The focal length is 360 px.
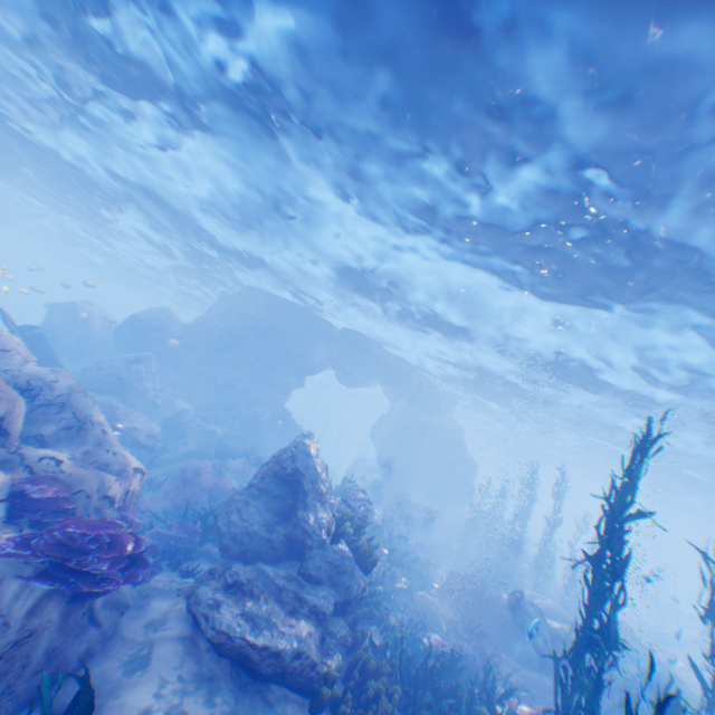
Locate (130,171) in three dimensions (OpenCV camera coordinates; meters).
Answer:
(-11.13, -9.11, 17.50)

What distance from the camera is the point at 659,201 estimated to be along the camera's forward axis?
27.1ft

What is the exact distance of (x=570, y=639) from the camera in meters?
12.7

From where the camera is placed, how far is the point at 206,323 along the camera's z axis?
25281 mm

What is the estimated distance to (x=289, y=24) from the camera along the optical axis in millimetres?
7820

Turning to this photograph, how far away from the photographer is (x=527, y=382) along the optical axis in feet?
76.1

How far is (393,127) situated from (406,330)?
47.9 feet

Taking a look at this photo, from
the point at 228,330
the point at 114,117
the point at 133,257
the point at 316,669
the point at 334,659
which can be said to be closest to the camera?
the point at 316,669

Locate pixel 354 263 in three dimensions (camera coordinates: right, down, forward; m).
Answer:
(-0.13, -4.53, 17.16)

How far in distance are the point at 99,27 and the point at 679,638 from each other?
46.2 meters

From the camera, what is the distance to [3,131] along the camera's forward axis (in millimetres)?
18938

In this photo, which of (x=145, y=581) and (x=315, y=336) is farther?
(x=315, y=336)

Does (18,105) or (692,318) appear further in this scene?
(18,105)

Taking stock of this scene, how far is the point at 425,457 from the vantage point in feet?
104

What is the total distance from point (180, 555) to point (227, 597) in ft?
11.0

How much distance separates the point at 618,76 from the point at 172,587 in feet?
42.6

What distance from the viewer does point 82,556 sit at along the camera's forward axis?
5.41 m

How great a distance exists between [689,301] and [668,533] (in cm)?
9509

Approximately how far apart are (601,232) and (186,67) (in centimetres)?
1245

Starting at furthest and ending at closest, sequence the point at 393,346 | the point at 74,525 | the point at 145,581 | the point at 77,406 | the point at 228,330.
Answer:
the point at 393,346 → the point at 228,330 → the point at 77,406 → the point at 145,581 → the point at 74,525

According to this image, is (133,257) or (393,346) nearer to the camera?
(393,346)

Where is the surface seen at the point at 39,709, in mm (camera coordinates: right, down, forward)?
(-4237, 4699, 4766)

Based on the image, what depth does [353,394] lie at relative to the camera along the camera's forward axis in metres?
67.6
